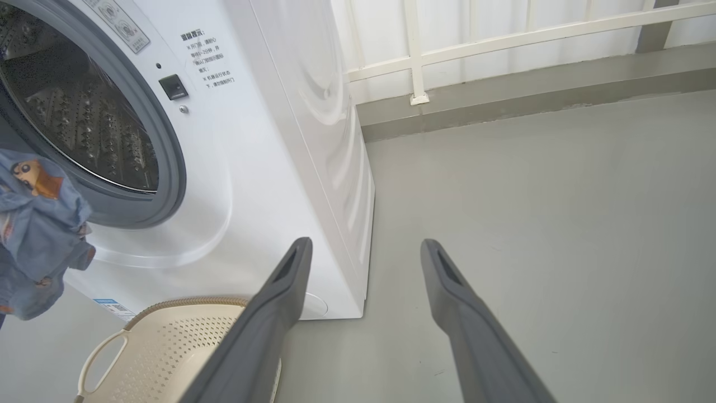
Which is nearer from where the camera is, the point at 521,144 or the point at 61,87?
the point at 61,87

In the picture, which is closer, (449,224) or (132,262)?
(132,262)

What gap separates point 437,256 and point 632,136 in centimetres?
97.9

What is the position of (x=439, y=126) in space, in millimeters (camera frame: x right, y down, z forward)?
(303, -270, 1016)

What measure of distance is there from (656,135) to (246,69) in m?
1.013

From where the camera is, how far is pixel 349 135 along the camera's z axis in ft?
1.883

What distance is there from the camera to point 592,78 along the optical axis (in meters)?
0.905

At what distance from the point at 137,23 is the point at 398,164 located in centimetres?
75.5

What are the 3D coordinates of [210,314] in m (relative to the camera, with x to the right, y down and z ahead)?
(-0.266, 0.209, 0.501)

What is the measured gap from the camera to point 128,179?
1.539 feet

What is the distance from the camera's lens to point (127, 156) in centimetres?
47.3

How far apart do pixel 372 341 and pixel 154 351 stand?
0.409 meters

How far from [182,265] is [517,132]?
969mm

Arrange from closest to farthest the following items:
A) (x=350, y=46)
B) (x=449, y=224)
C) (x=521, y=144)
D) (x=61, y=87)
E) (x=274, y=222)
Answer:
(x=274, y=222) → (x=61, y=87) → (x=449, y=224) → (x=521, y=144) → (x=350, y=46)

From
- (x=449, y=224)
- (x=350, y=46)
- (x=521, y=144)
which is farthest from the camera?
(x=350, y=46)

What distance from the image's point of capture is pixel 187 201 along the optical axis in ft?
1.242

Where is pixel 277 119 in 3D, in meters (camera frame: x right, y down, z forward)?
(-0.080, -0.082, 0.280)

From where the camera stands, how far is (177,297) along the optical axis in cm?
51.6

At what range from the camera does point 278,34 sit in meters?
0.293

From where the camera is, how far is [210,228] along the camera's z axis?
15.70 inches

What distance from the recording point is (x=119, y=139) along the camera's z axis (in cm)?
47.3

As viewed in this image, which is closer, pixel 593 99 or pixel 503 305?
pixel 503 305

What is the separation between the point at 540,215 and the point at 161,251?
2.449 ft
